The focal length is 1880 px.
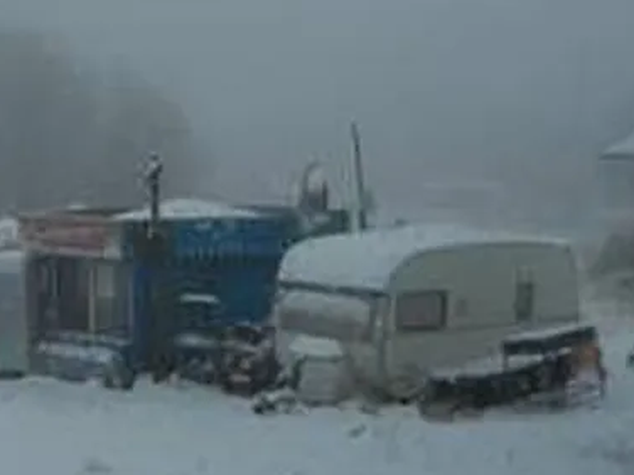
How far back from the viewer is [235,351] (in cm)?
3152

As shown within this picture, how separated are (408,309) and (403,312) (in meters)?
0.13

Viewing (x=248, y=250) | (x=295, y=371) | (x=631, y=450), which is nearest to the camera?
(x=631, y=450)

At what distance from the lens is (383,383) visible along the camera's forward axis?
92.2 ft

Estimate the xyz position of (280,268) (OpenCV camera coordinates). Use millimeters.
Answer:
(-619, 530, 32014)

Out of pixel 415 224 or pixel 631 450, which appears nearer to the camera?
pixel 631 450

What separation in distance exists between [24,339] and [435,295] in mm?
11006

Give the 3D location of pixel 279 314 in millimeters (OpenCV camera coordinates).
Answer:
(-610, 1229, 30183)

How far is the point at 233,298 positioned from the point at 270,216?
6.26 ft

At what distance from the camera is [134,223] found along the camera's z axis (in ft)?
112

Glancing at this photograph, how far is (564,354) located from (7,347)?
13.6 m

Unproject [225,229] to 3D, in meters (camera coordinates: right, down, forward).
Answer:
(-1.70, -0.14, 34.76)

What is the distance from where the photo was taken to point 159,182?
34847 millimetres

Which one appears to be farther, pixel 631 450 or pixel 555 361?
pixel 555 361

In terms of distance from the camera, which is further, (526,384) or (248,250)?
(248,250)

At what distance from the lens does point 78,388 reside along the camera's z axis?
109 feet

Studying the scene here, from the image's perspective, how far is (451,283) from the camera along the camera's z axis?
29.3 metres

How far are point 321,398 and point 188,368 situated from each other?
535cm

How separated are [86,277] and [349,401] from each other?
8962 mm

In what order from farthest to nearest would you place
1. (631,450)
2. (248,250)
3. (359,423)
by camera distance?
(248,250), (359,423), (631,450)

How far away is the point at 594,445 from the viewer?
20.5 m

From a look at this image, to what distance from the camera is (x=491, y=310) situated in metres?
29.7

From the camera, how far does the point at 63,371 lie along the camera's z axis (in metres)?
35.3
